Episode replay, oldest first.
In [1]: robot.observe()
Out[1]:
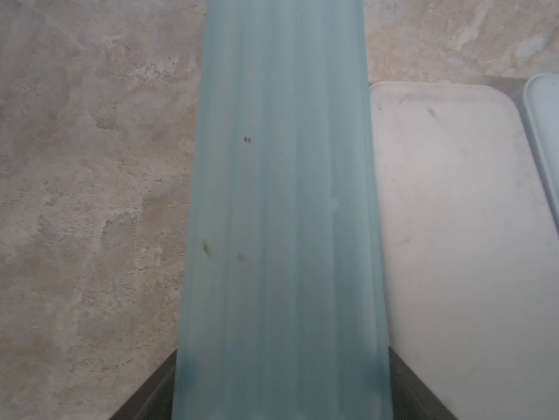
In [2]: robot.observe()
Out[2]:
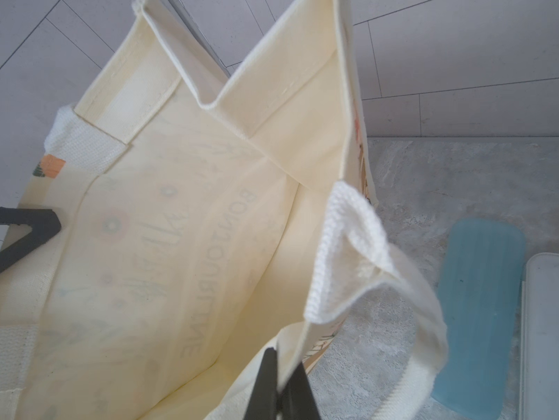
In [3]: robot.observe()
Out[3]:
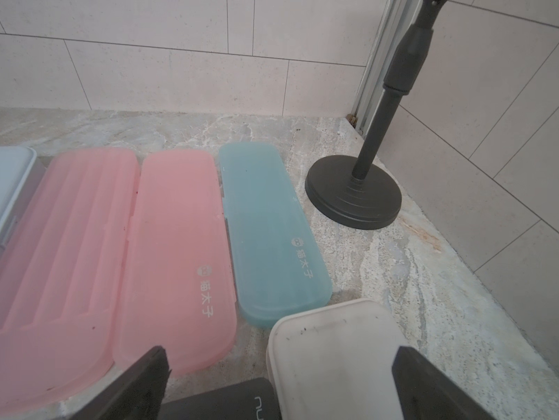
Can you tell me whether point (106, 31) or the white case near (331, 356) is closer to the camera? the white case near (331, 356)
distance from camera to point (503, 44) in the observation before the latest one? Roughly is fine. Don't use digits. twenty-seven centimetres
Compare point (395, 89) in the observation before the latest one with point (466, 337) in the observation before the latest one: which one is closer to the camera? point (466, 337) in the observation before the latest one
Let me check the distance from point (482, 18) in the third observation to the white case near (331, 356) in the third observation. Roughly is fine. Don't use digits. thirty-four centimetres
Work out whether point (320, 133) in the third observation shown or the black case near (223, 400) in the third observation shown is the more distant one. point (320, 133) in the third observation shown
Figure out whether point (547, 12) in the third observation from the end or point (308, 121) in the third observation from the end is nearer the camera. point (308, 121) in the third observation from the end
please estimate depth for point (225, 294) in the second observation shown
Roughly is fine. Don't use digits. twenty-seven centimetres
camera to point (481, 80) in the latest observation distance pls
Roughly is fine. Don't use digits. twenty-five centimetres
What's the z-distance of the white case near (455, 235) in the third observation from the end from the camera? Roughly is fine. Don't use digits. eleven centimetres
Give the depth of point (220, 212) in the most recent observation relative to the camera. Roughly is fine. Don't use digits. twenty-three centimetres
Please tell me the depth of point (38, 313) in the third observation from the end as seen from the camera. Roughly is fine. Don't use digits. twelve centimetres
